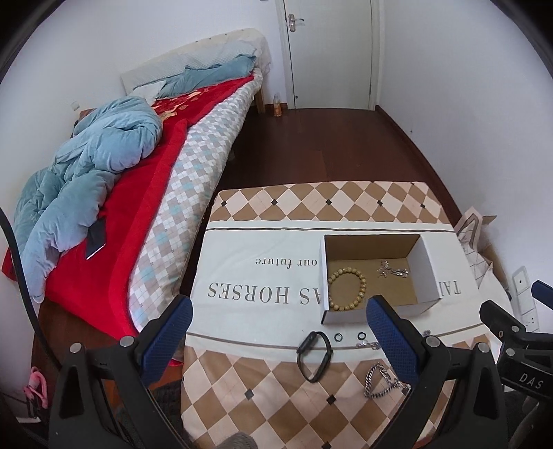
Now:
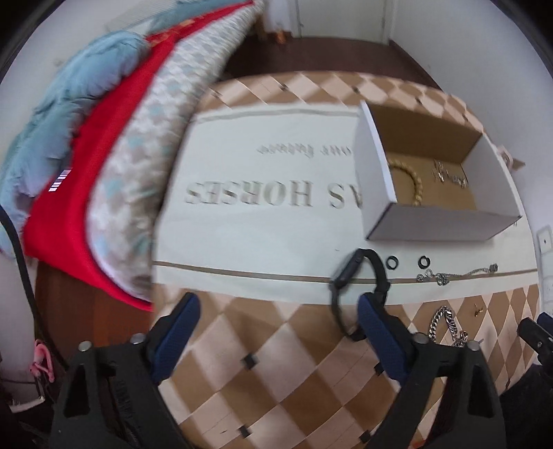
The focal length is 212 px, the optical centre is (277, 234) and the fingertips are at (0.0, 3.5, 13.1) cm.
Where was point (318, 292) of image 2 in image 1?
[290, 355]
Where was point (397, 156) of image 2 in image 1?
[350, 263]
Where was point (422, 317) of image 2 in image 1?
[360, 370]
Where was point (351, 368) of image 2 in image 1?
[311, 399]
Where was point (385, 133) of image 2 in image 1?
[337, 252]
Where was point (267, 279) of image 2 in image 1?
[260, 347]
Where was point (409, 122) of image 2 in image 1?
[355, 242]
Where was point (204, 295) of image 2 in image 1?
[220, 355]
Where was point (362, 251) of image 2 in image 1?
[314, 333]
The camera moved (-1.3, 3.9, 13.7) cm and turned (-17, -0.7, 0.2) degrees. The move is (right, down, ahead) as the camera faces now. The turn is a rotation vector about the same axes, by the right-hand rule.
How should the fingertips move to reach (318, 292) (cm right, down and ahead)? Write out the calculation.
In image 1: (290, 355)
Lens distortion: significant, but it mostly cancels in the depth
With the camera's turn undone = (290, 355) rotated by (17, 0.7, -0.2) degrees = (291, 282)
Parallax in x = 291 - 318 = -27 px
Pixels from centre = 291 - 277 = 14 px
Depth = (focal length · move right - pixels from centre · move ahead) / parallax = (212 · (-1.3) - 14 · 13.7) / (-27) = (-275.6 - 191.8) / (-27) = -467.4 / (-27) = 17.3 cm
Right of the camera ≈ 3.4 cm
Down from the camera ≈ 4.9 cm
Offset = (right, down, depth) - fingertips = (3.4, 4.9, 17.3) - (0.0, 3.5, 13.1) = (3.4, 1.4, 4.2) cm
Between the fingers? no
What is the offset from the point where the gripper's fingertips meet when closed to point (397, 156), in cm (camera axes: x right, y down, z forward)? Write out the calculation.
In image 1: (350, 263)
Lens distortion: too large to triangulate
Depth by eye ≈ 21.9 cm
Right of the camera ≈ 14.8 cm
Down from the camera ≈ -9.6 cm
Offset = (right, down, depth) - fingertips = (14.8, -9.6, 21.9) - (0.0, 3.5, 13.1) = (14.8, -13.1, 8.8) cm
Between the fingers? no
